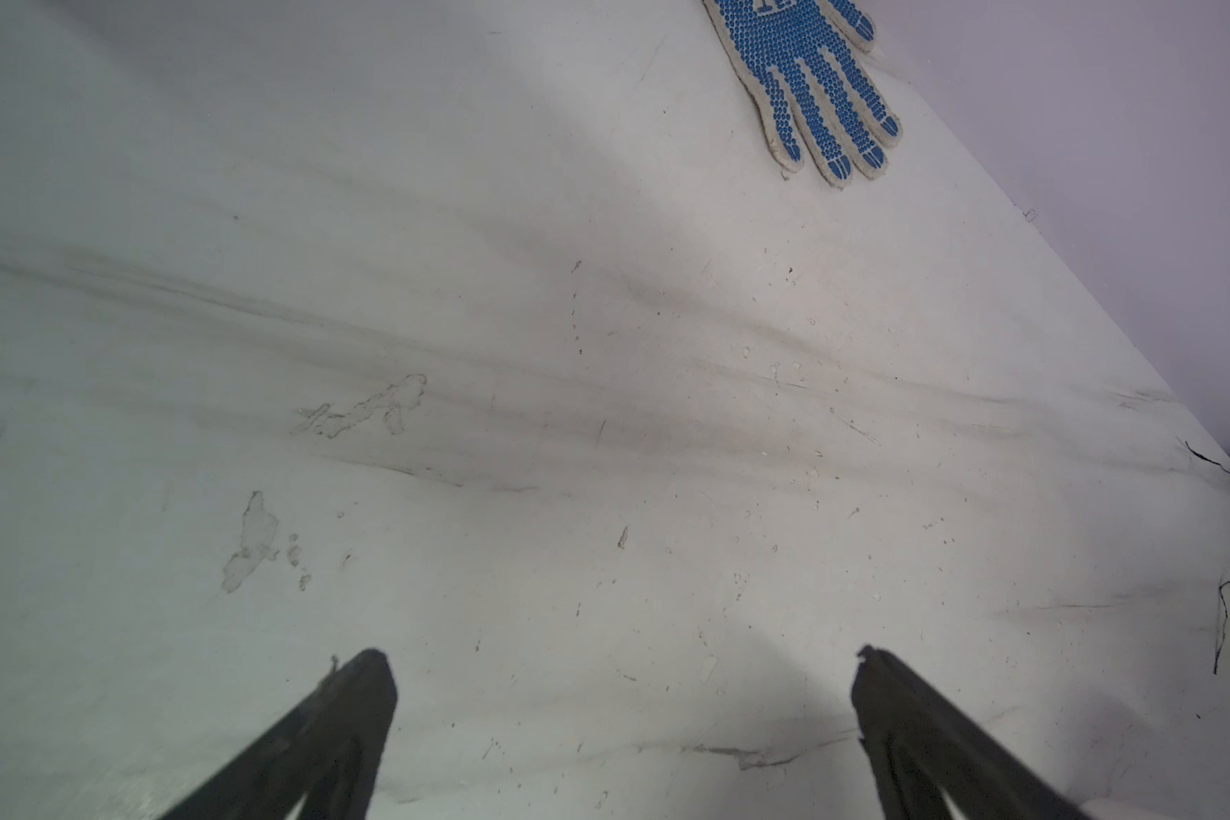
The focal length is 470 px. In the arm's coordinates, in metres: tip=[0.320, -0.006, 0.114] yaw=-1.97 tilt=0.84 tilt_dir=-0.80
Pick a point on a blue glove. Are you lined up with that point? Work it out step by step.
Blue glove: pixel (807, 72)
Going straight down, the gripper lands at: (530, 619)
Offset right in the image ~ 0.159 m
Offset up in the image ~ 0.307 m
Image right, in the arm's axes = (cos(yaw), sin(yaw)) = (cos(-1.97), sin(-1.97)) = (-0.389, -0.921)
Image up, in the arm's axes = (-sin(yaw), cos(yaw)) = (0.921, -0.389)
Move = offset right * image right + offset up * image up = 0.159 * (-0.389, -0.921) + 0.307 * (0.921, -0.389) = (0.221, -0.266) m
Target = tip + move = (0.320, -0.006) + (0.221, -0.266) = (0.541, -0.272) m
Distance to move = sqrt(0.221**2 + (-0.266)**2) = 0.346 m
Lined up (within 0.02 m)? 0.346 >= 0.02, so no
